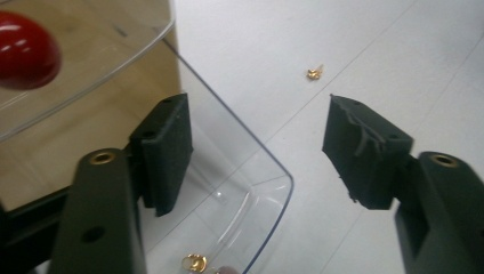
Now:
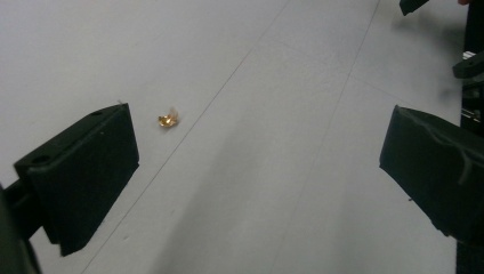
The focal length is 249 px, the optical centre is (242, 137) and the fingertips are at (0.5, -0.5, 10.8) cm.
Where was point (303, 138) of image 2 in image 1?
[410, 111]
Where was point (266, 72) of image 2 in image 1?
[385, 59]
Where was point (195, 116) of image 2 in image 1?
[332, 76]
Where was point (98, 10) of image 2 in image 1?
out of view
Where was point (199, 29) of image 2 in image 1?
[335, 17]
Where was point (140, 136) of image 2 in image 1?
[293, 79]
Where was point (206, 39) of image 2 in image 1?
[340, 25]
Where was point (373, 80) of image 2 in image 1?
[476, 84]
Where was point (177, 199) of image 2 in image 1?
[317, 125]
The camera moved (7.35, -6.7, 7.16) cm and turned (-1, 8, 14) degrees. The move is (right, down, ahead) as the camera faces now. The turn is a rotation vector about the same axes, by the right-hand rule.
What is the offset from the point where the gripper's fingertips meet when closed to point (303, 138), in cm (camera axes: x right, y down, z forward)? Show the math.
Match in image 1: (410, 111)
Lens distortion: small
Without the rotation = (410, 111) rotated by (1, -8, -14) degrees = (354, 76)
Parallax in y = 76 - 138 = -62 px
Pixels from centre = 76 - 137 = -61 px
Depth = (focal length · move down - pixels from centre · move ahead) / parallax = (249 · (-6.7) - (-61) · 7.16) / (-62) = (-1668.3 - (-436.76)) / (-62) = -1231.54 / (-62) = 19.9 cm
Right of the camera = (x - centre x) · depth / focal length = (303 - 242) · 19.9 / 249 = 4.9 cm
Down from the camera = (y - centre y) · depth / focal length = (138 - 137) · 19.9 / 249 = 0.1 cm
From the fingertips = (right, down, depth) - fingertips = (4.9, 0.1, 19.9) - (0.5, -0.5, 10.8) = (4.4, 0.6, 9.1) cm
Between the fingers? no
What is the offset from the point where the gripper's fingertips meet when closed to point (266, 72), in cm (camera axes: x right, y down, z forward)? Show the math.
Match in image 1: (385, 59)
Lens distortion: small
Without the rotation = (385, 59) rotated by (1, -8, -14) degrees = (321, 33)
Parallax in x = 321 - 266 = 55 px
Pixels from centre = 321 - 242 = 79 px
Depth = (focal length · move right - pixels from centre · move ahead) / parallax = (249 · 7.35 - 79 · 7.16) / 55 = (1830.15 - 565.64) / 55 = 1264.51 / 55 = 23.0 cm
Right of the camera = (x - centre x) · depth / focal length = (266 - 242) · 23.0 / 249 = 2.2 cm
Down from the camera = (y - centre y) · depth / focal length = (72 - 137) · 23.0 / 249 = -6.0 cm
From the fingertips = (right, down, depth) - fingertips = (2.2, -6.0, 23.0) - (0.5, -0.5, 10.8) = (1.7, -5.5, 12.2) cm
Between the fingers? no
